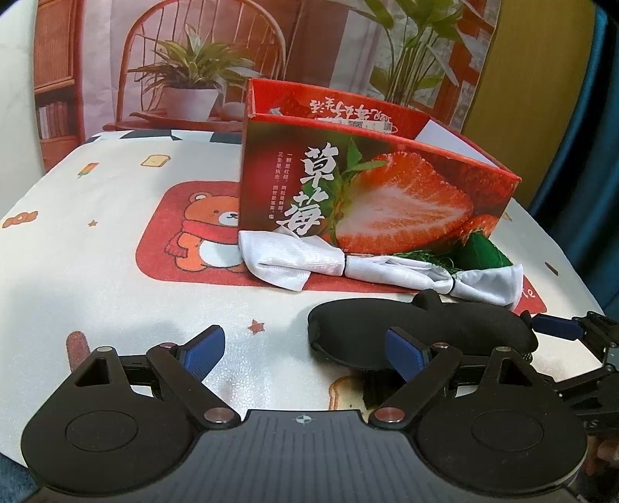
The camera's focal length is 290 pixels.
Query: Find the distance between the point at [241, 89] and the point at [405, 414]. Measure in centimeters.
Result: 67.7
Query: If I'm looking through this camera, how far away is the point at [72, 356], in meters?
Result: 0.142
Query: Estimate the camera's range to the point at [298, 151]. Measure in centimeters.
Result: 20.7
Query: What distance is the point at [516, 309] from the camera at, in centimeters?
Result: 26.3
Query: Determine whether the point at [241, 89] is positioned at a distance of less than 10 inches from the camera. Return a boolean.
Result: false
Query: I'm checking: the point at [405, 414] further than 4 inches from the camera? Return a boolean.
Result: false
